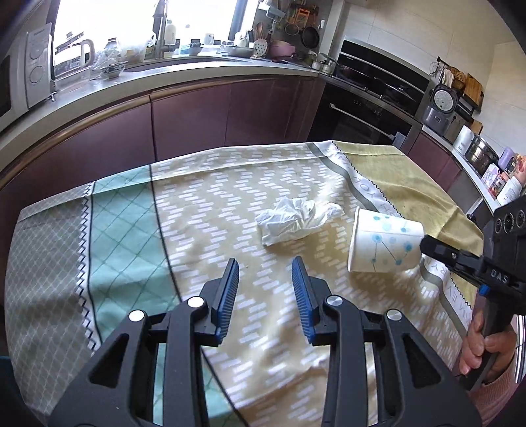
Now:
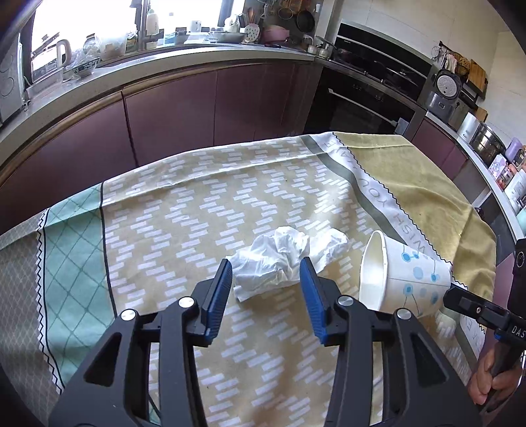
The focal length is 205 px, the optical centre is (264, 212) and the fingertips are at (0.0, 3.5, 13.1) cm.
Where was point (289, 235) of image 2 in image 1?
[301, 202]
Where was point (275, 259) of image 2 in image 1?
[293, 213]
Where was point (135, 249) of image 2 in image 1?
[185, 211]
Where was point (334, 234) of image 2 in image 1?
[332, 204]
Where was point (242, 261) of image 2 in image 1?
[271, 214]
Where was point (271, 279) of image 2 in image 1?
[290, 227]
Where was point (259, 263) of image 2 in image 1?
[283, 215]
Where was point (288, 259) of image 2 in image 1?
[302, 214]
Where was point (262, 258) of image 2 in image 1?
[284, 212]
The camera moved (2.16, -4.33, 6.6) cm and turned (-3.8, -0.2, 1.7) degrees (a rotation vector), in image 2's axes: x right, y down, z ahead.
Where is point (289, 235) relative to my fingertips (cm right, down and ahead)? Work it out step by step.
In image 1: (301, 202)
Lens distortion: small
Corrected for the turn = (301, 202) rotated by (3.8, 0.2, -1.7) degrees = (301, 187)
Parallax in y = 187 - 235 = -48 px
Pixels from centre = 187 - 212 = -25 px
Depth = (focal length · move down - pixels from centre · move ahead) / parallax = (205 · (-4.33) - (-25) · 6.6) / (-48) = (-887.65 - (-165)) / (-48) = -722.65 / (-48) = 15.1 cm
Right of the camera = (x - centre x) · depth / focal length = (289 - 264) · 15.1 / 205 = 1.8 cm
Down from the camera = (y - centre y) · depth / focal length = (235 - 212) · 15.1 / 205 = 1.7 cm
Offset = (right, down, depth) - fingertips = (1.8, 1.7, 15.1) - (0.0, 3.5, 13.1) = (1.8, -1.8, 2.0) cm
Would the fingertips close on that exact spot? no
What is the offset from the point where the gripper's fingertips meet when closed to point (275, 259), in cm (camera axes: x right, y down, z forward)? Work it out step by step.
In image 1: (293, 213)
Lens distortion: small
Corrected for the turn = (293, 213) rotated by (3.8, 0.2, -1.7) degrees = (294, 199)
Parallax in y = 199 - 259 = -60 px
Pixels from centre = 199 - 212 = -13 px
Depth = (focal length · move down - pixels from centre · move ahead) / parallax = (205 · (-4.33) - (-13) · 6.6) / (-60) = (-887.65 - (-85.8)) / (-60) = -801.85 / (-60) = 13.4 cm
Right of the camera = (x - centre x) · depth / focal length = (275 - 264) · 13.4 / 205 = 0.7 cm
Down from the camera = (y - centre y) · depth / focal length = (259 - 212) · 13.4 / 205 = 3.1 cm
Offset = (right, down, depth) - fingertips = (0.7, 3.1, 13.4) - (0.0, 3.5, 13.1) = (0.7, -0.4, 0.3) cm
Would the fingertips close on that exact spot? yes
